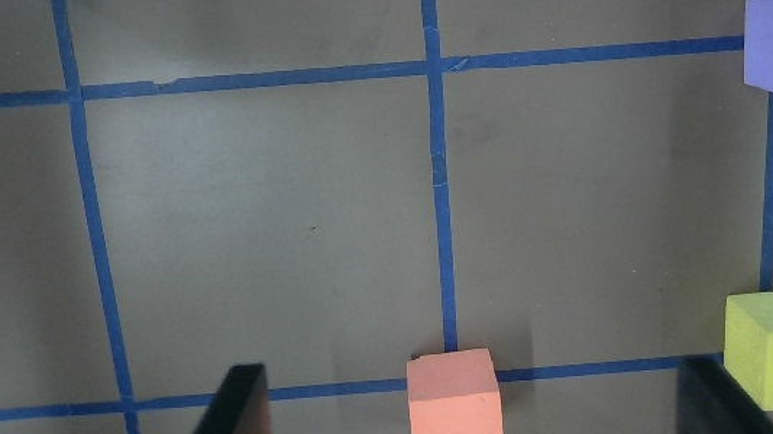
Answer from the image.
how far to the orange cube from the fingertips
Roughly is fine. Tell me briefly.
Something like 31 centimetres.
